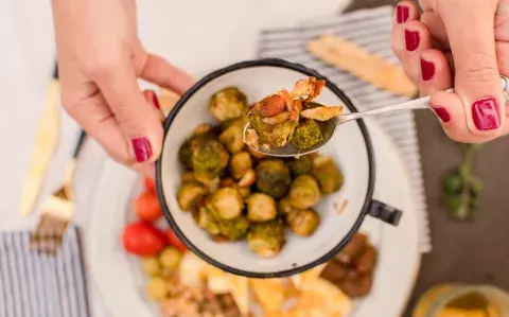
> Estimate how far from the lens the striped kitchen towel at 354,87 is.
Approx. 29.3 inches.
> How far does the camera sit from the red tomato at 143,239?
Approx. 27.9 inches.
> Distance, the breadstick at 362,64 to the white enamel bowl at 328,208?
Approx. 5.1 inches.
> The roasted brussels sprout at 270,129 vs the breadstick: is the first one nearer the camera?
Yes.
> Estimate the camera's range to the white enamel bowl at 328,208.
Approx. 26.7 inches.
> How far do you reckon the roasted brussels sprout at 270,129 is from the point at 303,105?
Approx. 1.0 inches.
> Find the depth of the point at 234,253.
Approx. 26.5 inches.
> What's the 3D distance the red tomato at 143,239 to the point at 103,229?
Approx. 1.3 inches.
